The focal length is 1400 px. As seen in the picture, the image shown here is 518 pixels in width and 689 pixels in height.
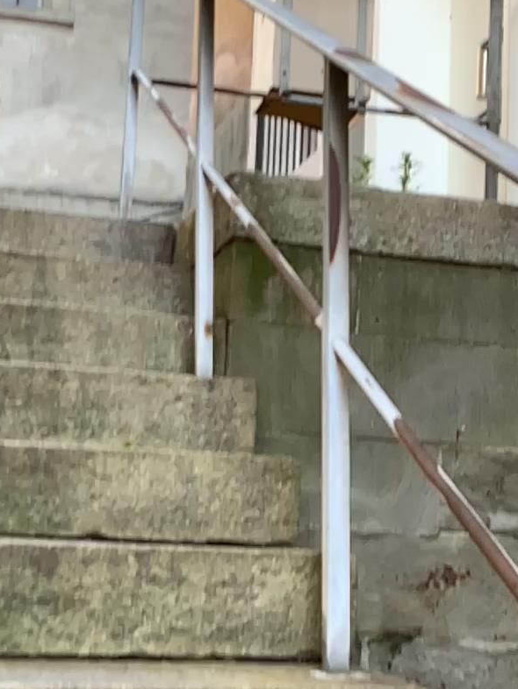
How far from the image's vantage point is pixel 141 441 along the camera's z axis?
103 inches

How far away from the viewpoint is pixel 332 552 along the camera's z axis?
6.52 ft

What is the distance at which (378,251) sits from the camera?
331cm

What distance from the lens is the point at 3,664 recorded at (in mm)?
1804

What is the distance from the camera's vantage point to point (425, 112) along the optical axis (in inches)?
67.0

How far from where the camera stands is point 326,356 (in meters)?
1.97

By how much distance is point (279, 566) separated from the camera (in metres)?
2.21

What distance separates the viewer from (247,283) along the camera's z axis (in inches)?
133

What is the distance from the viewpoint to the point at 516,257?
3377 millimetres
